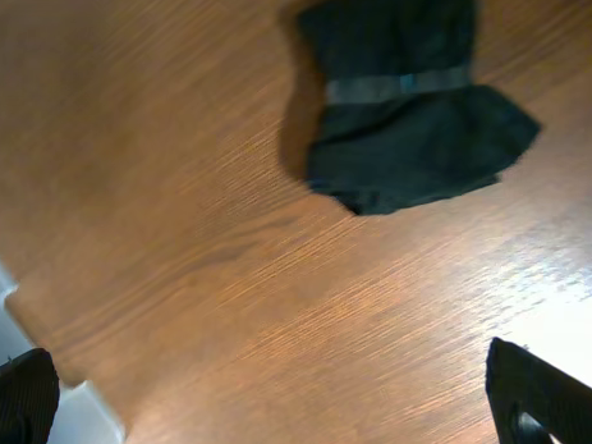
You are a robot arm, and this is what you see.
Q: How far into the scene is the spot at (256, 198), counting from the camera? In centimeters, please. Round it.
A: Approximately 33 centimeters.
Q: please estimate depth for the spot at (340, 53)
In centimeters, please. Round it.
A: Approximately 31 centimeters.
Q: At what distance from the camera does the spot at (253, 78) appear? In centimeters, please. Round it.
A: Approximately 32 centimeters.
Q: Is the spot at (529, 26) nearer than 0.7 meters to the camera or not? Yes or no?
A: Yes.
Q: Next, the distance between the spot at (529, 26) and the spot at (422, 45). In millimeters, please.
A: Approximately 74 millimeters.
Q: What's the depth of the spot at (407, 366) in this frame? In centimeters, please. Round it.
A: Approximately 34 centimeters.
